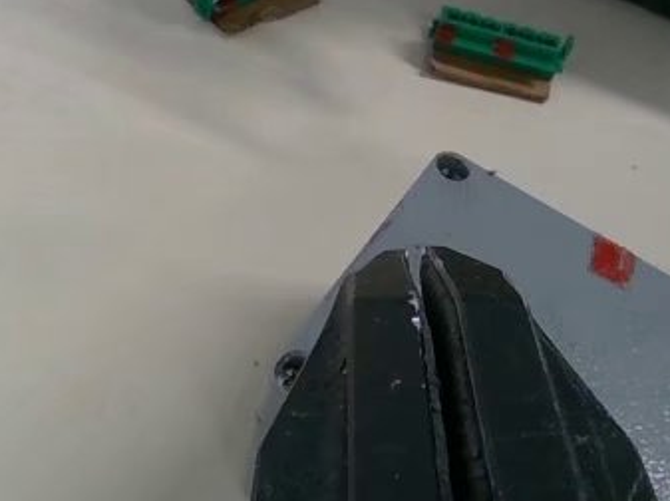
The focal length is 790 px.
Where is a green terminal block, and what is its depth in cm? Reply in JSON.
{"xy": [462, 34], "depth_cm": 26.9}
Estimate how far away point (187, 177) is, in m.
0.230
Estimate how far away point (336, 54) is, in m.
0.273
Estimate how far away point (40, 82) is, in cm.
24.2
